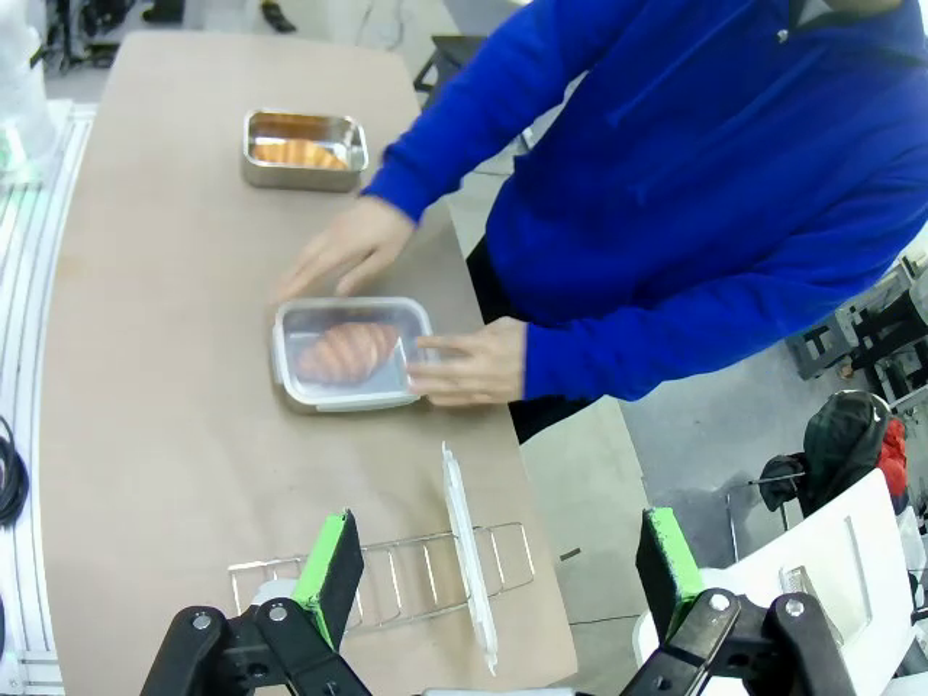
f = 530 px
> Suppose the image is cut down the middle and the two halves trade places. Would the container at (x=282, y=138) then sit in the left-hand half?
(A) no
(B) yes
(A)
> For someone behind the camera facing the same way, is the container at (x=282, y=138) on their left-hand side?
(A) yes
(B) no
(A)
